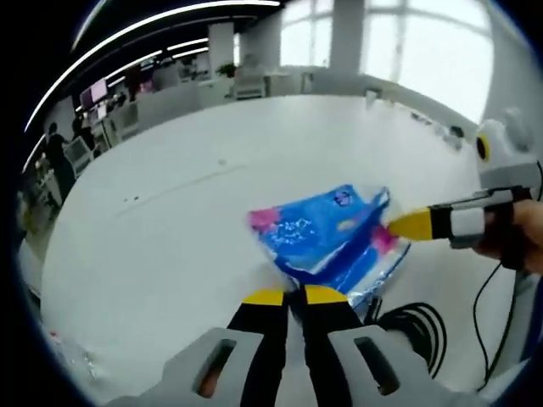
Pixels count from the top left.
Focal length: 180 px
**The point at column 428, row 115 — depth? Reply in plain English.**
In camera coordinates, the point at column 428, row 115 has a depth of 134 centimetres.

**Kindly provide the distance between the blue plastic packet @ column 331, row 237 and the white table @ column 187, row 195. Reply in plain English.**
The white table @ column 187, row 195 lies at a distance from the blue plastic packet @ column 331, row 237 of about 25 centimetres.

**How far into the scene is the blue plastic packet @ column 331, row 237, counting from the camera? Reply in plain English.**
The camera depth at the blue plastic packet @ column 331, row 237 is 13 centimetres.

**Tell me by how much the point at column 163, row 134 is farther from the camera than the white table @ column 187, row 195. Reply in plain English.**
The distance from the camera to the point at column 163, row 134 exceeds that to the white table @ column 187, row 195 by 23 centimetres.

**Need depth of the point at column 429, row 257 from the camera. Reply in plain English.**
The camera sees the point at column 429, row 257 at a depth of 19 centimetres.

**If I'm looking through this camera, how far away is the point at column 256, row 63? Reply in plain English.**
From the viewpoint of this photo, the point at column 256, row 63 is 353 centimetres away.

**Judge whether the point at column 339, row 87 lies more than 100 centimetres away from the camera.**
Yes

